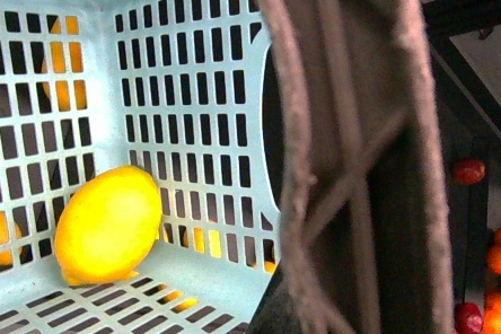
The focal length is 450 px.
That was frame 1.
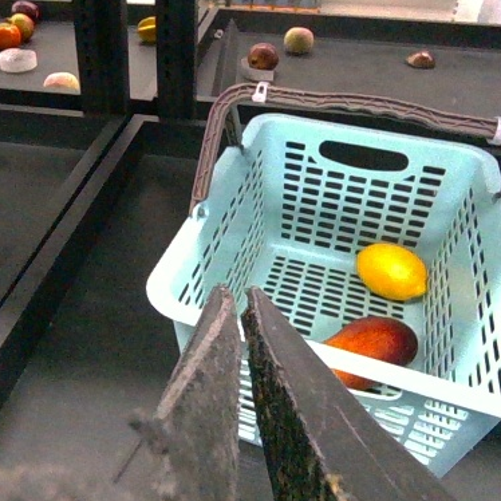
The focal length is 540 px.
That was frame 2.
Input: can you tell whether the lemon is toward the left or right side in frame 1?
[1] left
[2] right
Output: 1
